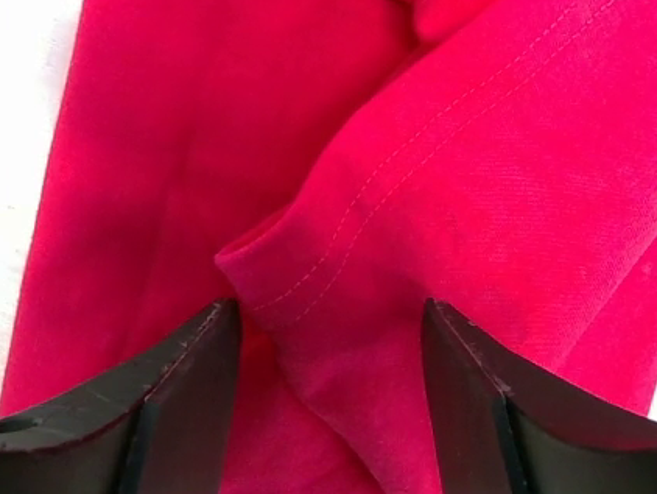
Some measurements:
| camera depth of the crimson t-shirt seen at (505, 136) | 5 in |
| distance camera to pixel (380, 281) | 6 in |
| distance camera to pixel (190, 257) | 6 in |
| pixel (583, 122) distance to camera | 6 in |
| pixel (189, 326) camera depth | 5 in |
